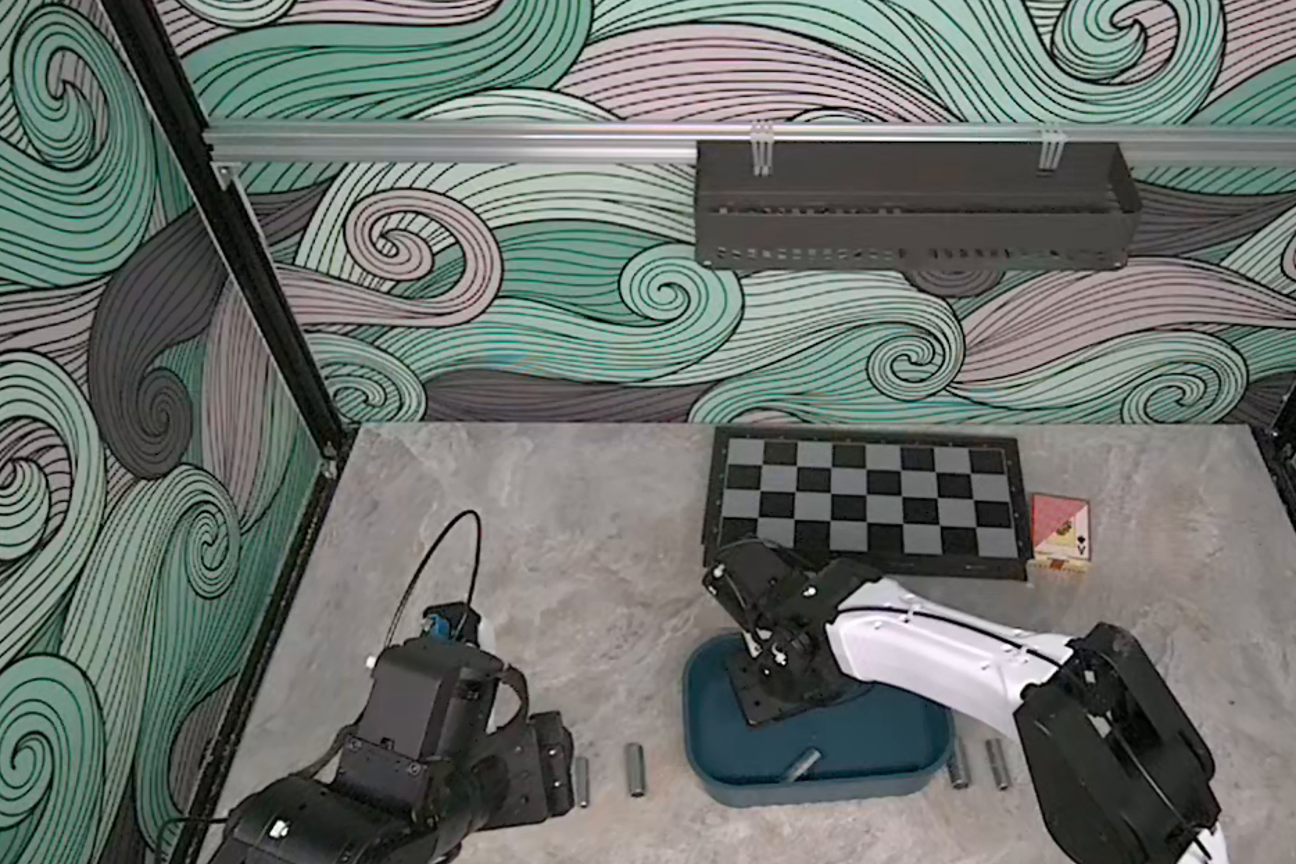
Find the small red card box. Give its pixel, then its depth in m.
(1060, 526), 1.119 m
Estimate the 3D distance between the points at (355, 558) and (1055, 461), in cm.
81.5
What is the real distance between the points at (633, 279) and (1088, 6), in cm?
52.3
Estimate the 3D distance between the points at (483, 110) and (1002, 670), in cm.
72.6
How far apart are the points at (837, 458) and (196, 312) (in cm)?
68.3
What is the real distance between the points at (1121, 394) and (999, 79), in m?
0.452
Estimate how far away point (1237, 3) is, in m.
0.888
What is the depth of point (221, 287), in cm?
105.4
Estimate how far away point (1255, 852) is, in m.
0.901
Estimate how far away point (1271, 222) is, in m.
1.059
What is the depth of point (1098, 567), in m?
1.108
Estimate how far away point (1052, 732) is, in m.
0.559
